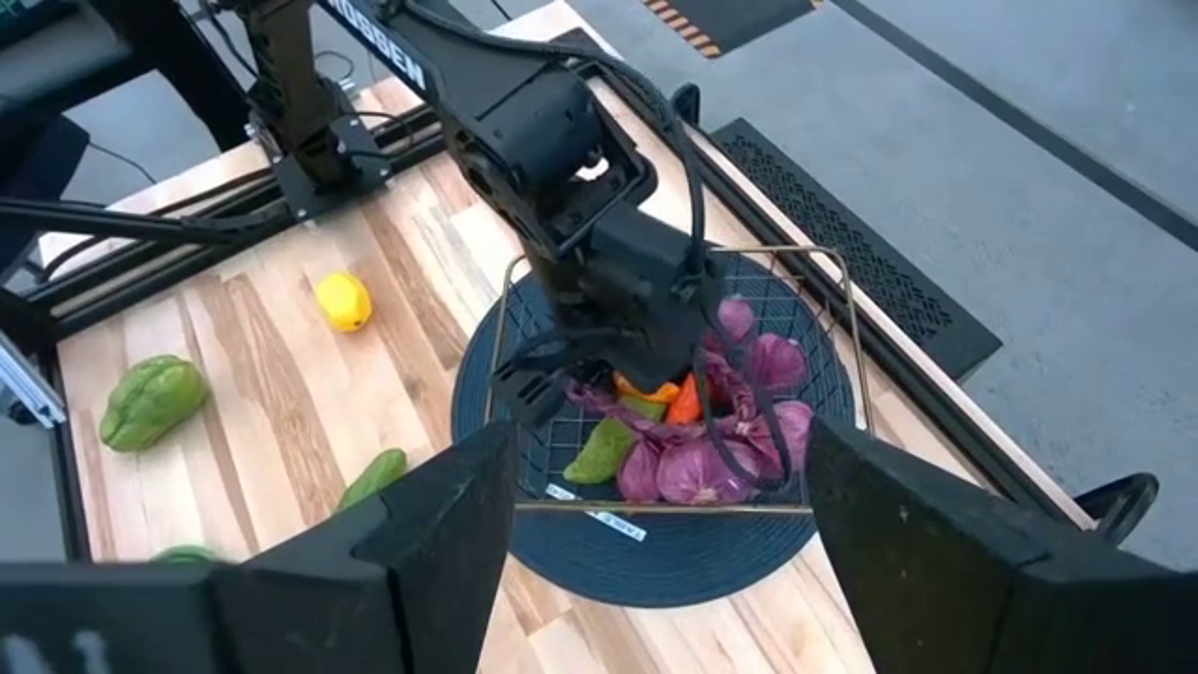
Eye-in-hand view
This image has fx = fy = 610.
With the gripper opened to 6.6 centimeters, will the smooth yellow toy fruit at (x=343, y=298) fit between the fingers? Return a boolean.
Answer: true
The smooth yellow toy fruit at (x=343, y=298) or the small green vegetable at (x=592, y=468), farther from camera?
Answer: The smooth yellow toy fruit is the farther one.
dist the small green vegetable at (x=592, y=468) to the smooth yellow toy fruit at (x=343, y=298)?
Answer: It's about 32.4 centimeters.
